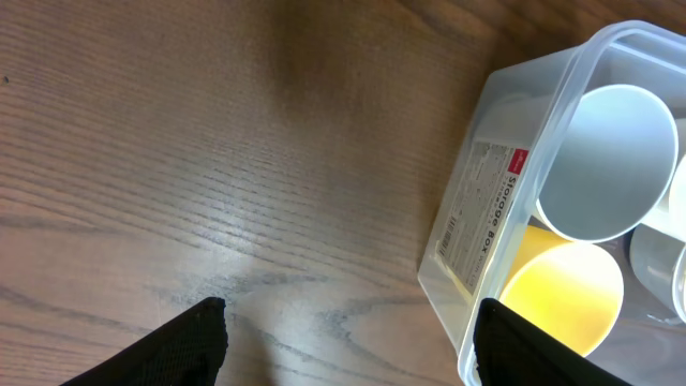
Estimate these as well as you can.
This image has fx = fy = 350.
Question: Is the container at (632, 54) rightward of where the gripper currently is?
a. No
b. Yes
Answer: b.

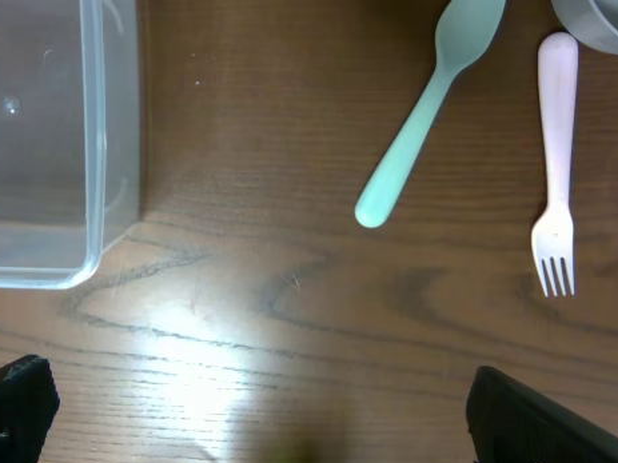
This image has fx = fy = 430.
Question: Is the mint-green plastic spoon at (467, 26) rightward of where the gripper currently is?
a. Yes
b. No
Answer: a.

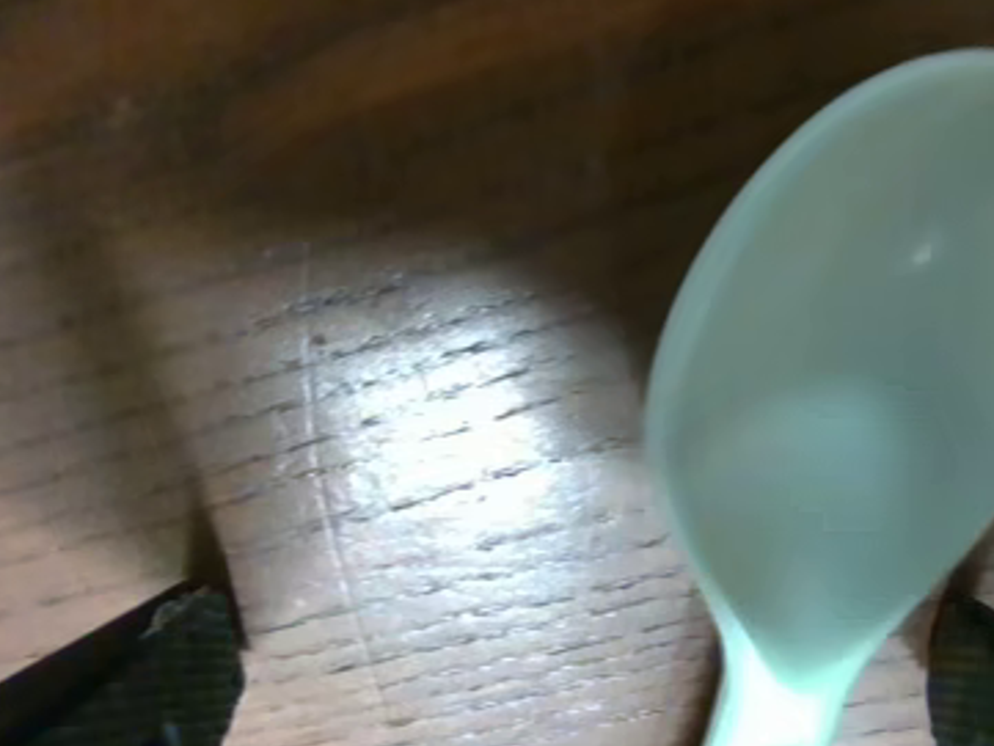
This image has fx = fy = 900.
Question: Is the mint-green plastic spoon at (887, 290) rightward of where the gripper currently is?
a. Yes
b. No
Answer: a.

